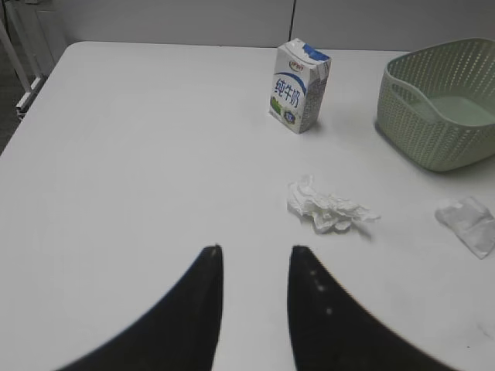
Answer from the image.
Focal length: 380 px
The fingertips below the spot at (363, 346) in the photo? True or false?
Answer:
False.
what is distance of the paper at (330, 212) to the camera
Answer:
The depth is 394 millimeters.
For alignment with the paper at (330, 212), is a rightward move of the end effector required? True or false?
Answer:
true
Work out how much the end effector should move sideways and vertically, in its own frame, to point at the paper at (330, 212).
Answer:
The gripper should go 82 millimeters right and 106 millimeters down.
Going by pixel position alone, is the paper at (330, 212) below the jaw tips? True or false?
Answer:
False.
